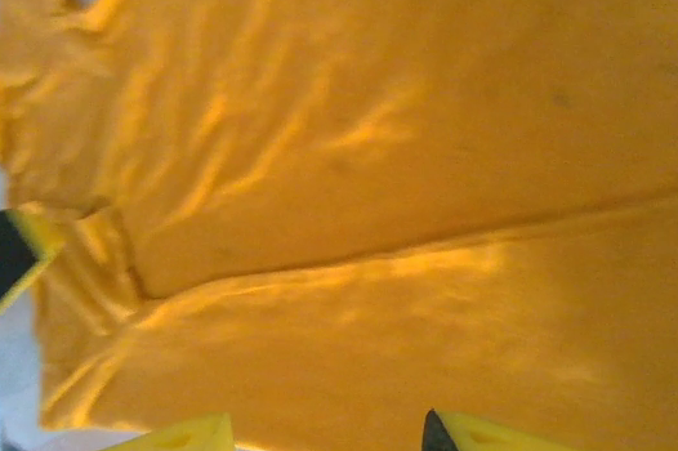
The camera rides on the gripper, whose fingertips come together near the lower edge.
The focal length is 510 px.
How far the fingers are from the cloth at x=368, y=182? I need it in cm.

about 15.8 centimetres

